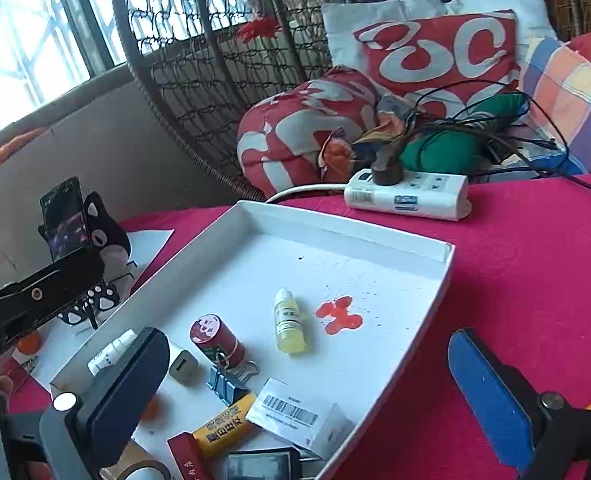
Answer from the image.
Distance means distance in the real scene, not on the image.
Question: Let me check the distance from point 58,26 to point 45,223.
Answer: 62 cm

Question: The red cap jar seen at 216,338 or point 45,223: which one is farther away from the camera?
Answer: point 45,223

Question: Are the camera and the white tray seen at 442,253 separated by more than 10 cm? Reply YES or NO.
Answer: YES

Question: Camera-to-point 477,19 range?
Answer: 54 cm

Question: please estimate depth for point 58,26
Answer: 56 cm

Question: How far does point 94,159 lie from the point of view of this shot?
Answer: 53 cm

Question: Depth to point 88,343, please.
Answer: 28 cm

